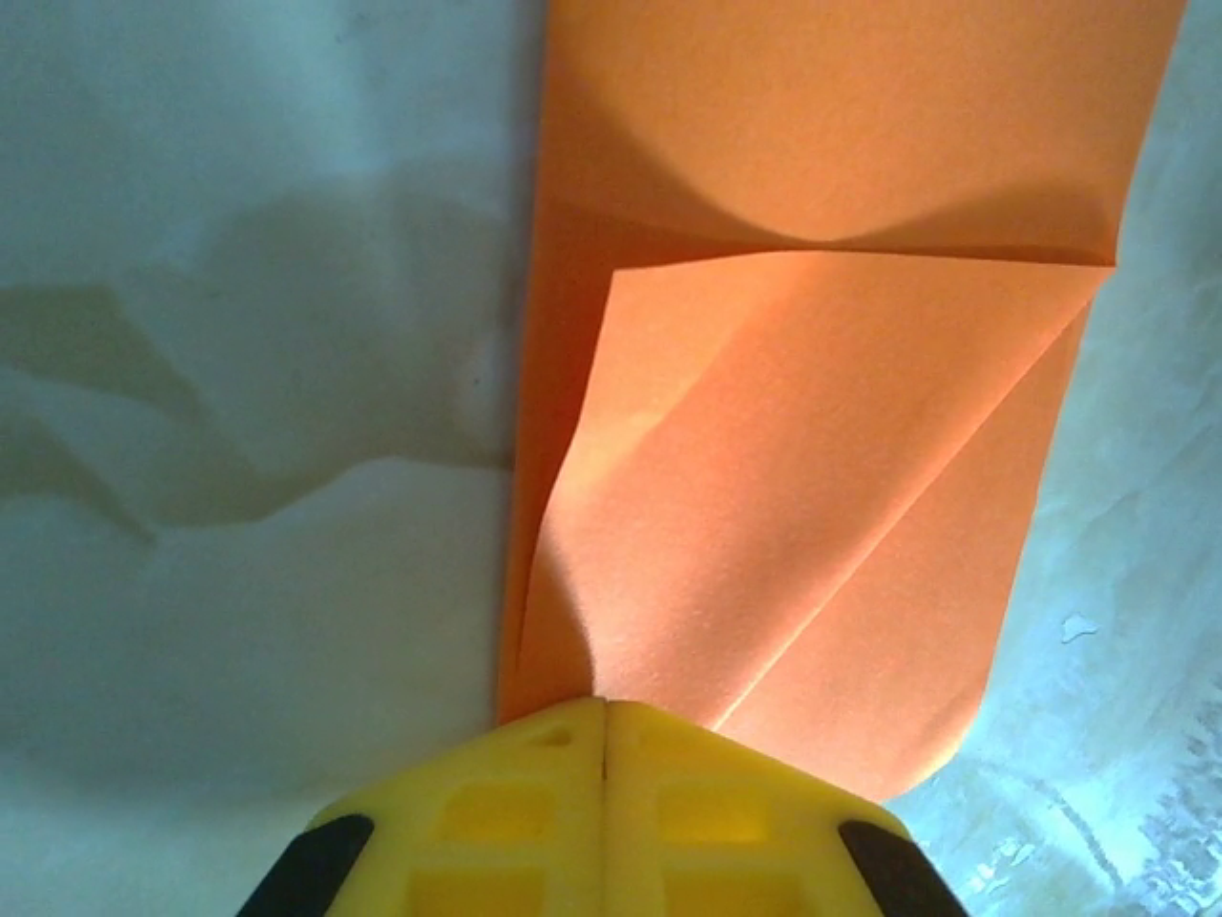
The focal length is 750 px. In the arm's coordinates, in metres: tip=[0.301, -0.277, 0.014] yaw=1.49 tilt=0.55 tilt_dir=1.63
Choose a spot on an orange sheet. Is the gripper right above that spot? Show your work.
Orange sheet: at (829, 218)
Where the gripper would land: (600, 733)
Offset right in the picture: about 0.027 m
Offset up in the picture: about 0.061 m
Picture right, in the arm's axes = (cos(yaw), sin(yaw)) = (cos(1.49), sin(1.49)) = (0.081, 0.997)
Picture up, in the arm's axes = (-sin(yaw), cos(yaw)) = (-0.997, 0.081)
Move = offset right * picture right + offset up * picture up = 0.027 * (0.081, 0.997) + 0.061 * (-0.997, 0.081) = (-0.059, 0.032) m
Goal = tip + move = (0.301, -0.277) + (-0.059, 0.032) = (0.242, -0.245) m
Length of the move = sqrt((-0.059)^2 + 0.032^2) = 0.067 m
Lined up (within 0.02 m)? 0.067 >= 0.02, so no
